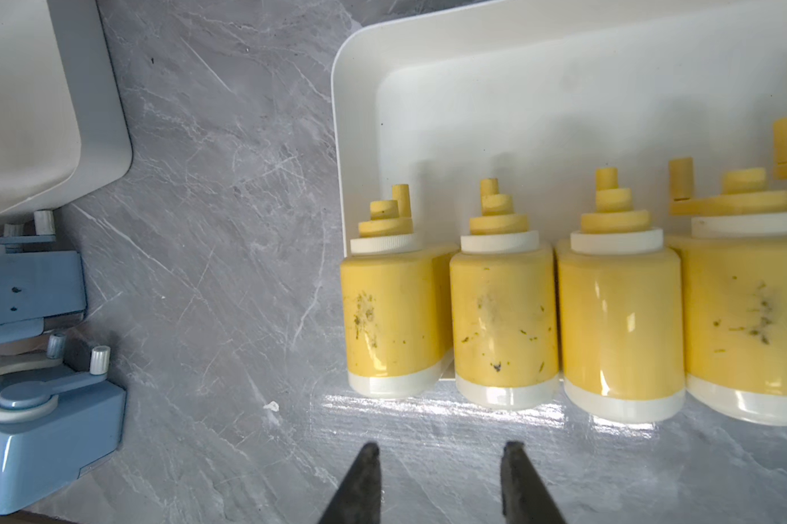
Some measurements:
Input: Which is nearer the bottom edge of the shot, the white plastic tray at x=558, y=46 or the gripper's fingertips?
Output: the gripper's fingertips
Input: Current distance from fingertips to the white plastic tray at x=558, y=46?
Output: 215 millimetres
